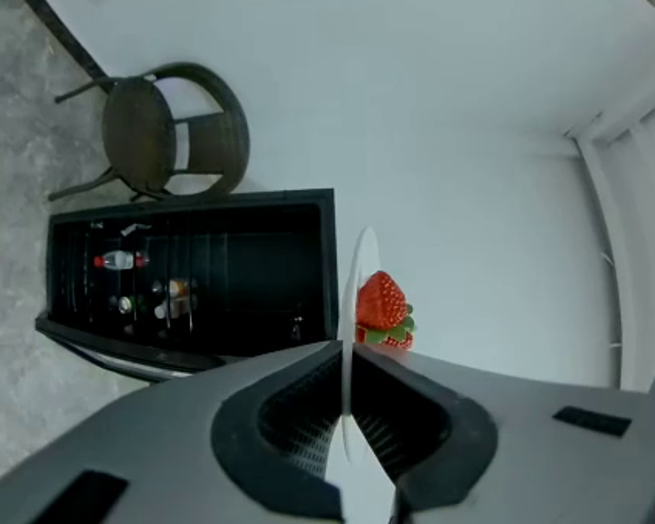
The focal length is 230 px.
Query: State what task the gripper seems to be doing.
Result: Carrying a plate of strawberries.
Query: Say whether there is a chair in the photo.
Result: Yes, there is.
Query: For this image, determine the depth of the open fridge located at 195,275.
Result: 79.7 centimetres
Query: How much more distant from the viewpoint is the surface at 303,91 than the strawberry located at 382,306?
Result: 69.3 centimetres
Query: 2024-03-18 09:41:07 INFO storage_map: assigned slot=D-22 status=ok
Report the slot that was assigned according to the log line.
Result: The assigned slot is D-22.
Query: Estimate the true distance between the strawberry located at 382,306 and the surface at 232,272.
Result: 75.3 centimetres
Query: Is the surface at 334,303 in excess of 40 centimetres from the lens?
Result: yes
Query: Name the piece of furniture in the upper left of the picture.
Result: A dark chair.
